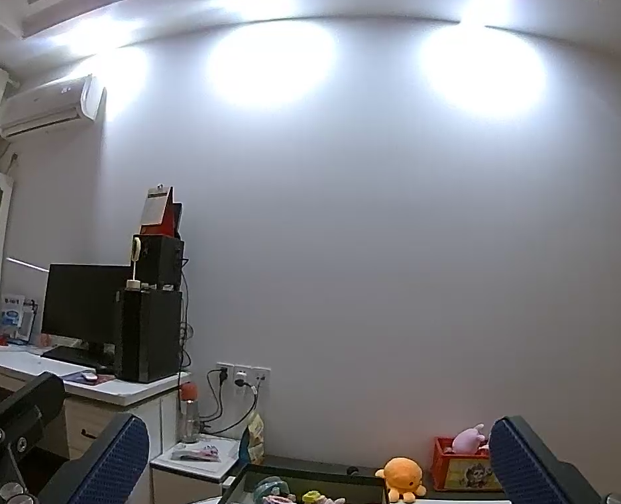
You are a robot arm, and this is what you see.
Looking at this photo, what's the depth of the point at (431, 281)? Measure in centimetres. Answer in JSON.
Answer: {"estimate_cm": 164}
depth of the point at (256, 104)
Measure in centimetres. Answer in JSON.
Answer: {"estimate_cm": 189}
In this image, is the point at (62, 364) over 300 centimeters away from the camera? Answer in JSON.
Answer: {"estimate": false}
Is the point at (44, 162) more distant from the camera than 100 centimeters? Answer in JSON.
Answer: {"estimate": true}
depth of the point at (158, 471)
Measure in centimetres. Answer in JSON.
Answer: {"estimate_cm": 131}
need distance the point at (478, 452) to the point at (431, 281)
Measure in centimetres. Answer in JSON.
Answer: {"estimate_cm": 72}
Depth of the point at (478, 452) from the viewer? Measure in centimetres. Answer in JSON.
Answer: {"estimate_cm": 135}
